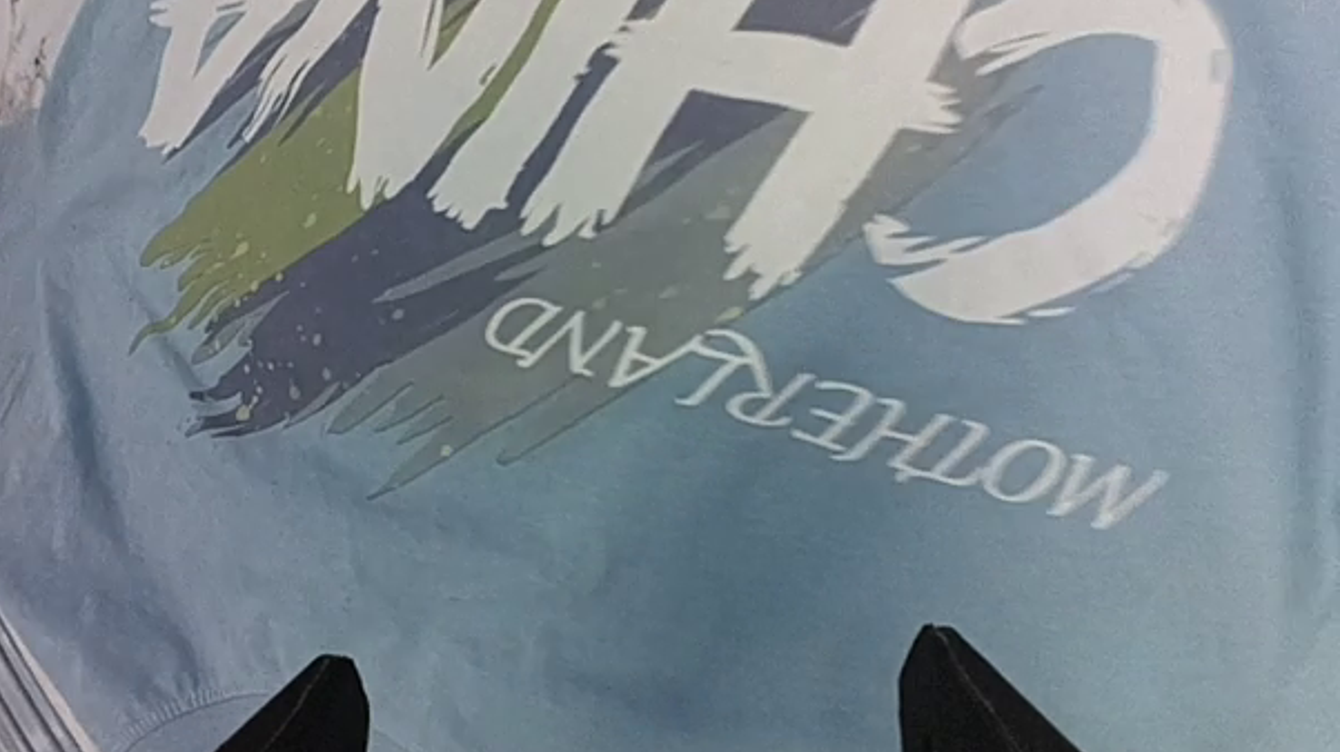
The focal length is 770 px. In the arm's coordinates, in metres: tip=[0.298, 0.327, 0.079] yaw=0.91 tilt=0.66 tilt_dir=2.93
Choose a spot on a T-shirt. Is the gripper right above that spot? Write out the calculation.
T-shirt: pixel (590, 259)
Going straight down, the gripper lands at: (716, 583)
Offset right in the image ≈ -0.028 m
Offset up in the image ≈ 0.074 m
Image right, in the arm's axes = (cos(yaw), sin(yaw)) = (cos(0.91), sin(0.91)) = (0.614, 0.790)
Image up, in the arm's axes = (-sin(yaw), cos(yaw)) = (-0.790, 0.614)
Move = offset right × image right + offset up × image up = -0.028 × (0.614, 0.790) + 0.074 × (-0.790, 0.614) = (-0.076, 0.023) m
Goal = tip + move = (0.298, 0.327) + (-0.076, 0.023) = (0.222, 0.350) m
Length of the move = √((-0.076)² + 0.023²) = 0.079 m
Lined up (within 0.02 m)? 0.079 ≥ 0.02, so no
